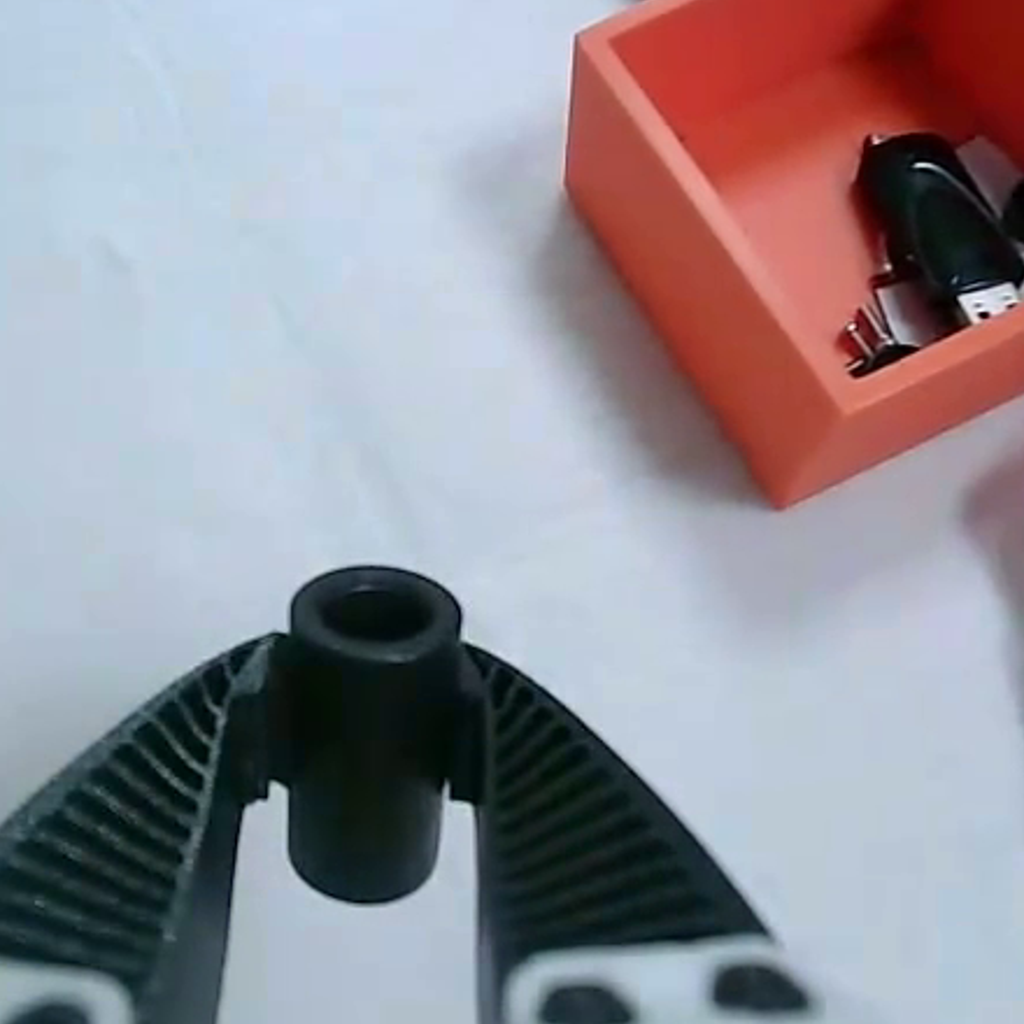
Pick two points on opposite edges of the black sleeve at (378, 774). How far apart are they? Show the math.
Actual span: about 4.4 cm
Edge pixels: (378, 566), (378, 904)
Span in pixels = 904 - 566 = 338 px
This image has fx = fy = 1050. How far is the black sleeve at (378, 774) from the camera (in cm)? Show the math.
Depth = focal length * actual span / span in pixels = 1050 * 4.4 / 338 = 13.7 cm
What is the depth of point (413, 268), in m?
0.27
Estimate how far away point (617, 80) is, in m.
0.22
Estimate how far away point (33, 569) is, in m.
0.25
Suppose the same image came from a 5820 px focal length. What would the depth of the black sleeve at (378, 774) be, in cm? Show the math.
Depth = focal length * actual span / span in pixels = 5820 * 4.4 / 338 = 75.8 cm
